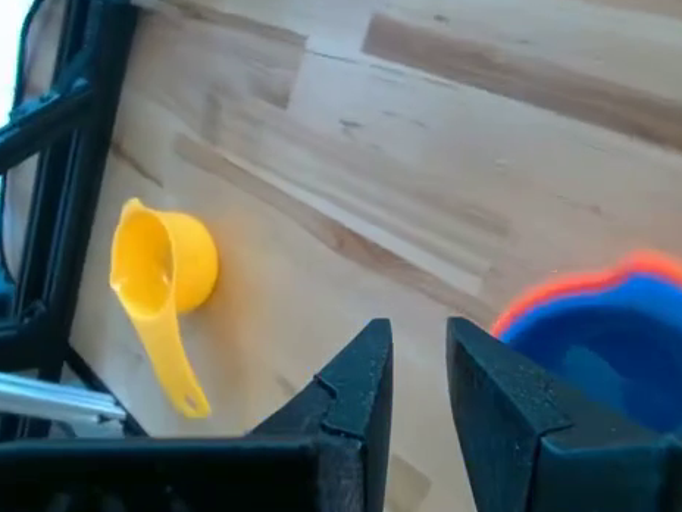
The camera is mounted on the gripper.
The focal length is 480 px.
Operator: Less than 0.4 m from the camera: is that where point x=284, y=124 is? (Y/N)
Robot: Y.
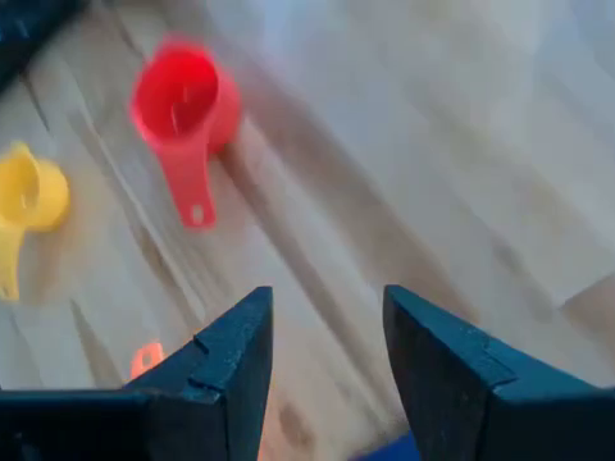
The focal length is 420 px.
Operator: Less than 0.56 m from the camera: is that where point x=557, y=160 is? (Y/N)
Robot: Y.
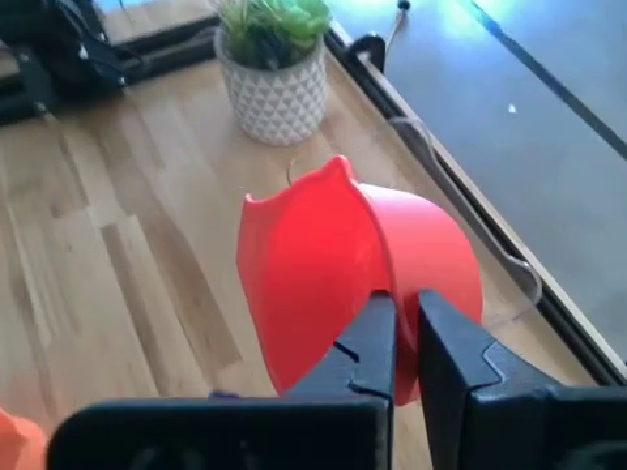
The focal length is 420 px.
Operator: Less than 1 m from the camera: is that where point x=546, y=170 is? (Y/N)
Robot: N.
